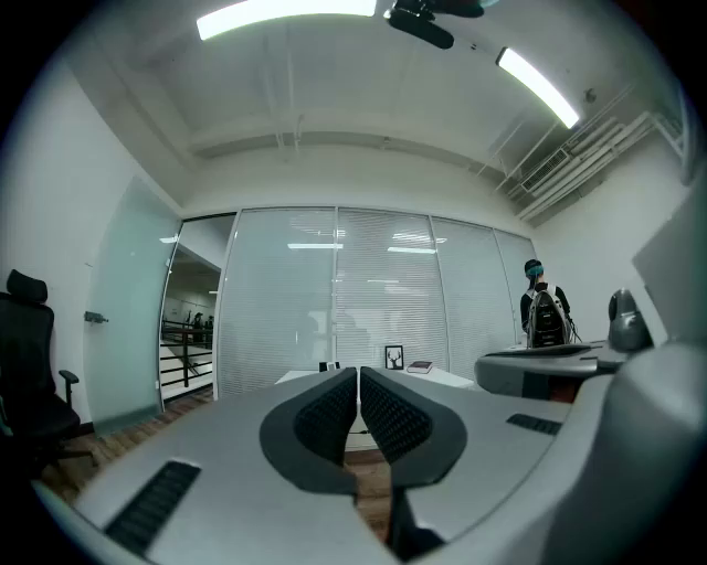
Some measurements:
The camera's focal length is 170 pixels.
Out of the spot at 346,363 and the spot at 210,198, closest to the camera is the spot at 346,363.
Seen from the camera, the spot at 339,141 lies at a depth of 2.0 metres.
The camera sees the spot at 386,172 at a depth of 2.0 metres.
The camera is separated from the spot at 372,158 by 2.0 metres.
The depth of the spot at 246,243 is 1.5 metres.
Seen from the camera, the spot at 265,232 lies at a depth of 1.6 metres.
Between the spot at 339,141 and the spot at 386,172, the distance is 0.9 metres.
